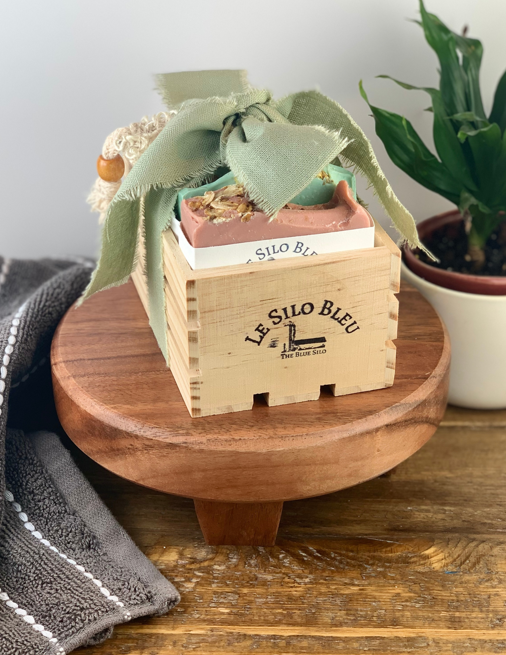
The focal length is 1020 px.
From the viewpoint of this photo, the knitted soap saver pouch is 0.50 meters away.
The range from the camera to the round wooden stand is 0.46 meters.
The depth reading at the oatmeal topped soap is 0.45 meters.
